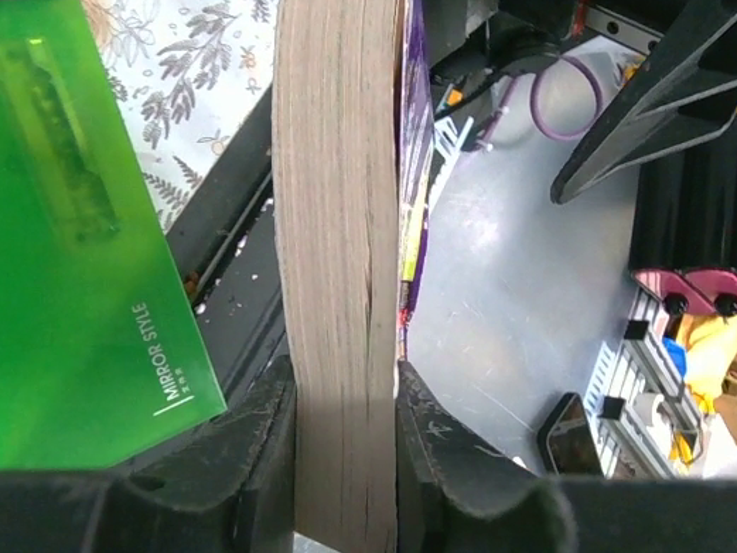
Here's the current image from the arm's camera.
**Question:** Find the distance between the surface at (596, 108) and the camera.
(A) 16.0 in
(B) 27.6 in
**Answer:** B

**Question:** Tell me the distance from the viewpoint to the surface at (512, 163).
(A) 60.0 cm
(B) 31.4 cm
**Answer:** A

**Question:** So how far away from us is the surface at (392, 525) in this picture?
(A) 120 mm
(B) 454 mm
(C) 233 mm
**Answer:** A

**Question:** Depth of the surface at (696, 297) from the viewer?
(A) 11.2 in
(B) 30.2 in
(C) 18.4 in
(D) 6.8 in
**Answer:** B

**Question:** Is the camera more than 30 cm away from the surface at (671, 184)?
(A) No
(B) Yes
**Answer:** B

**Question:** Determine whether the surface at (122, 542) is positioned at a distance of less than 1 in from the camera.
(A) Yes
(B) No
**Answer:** B

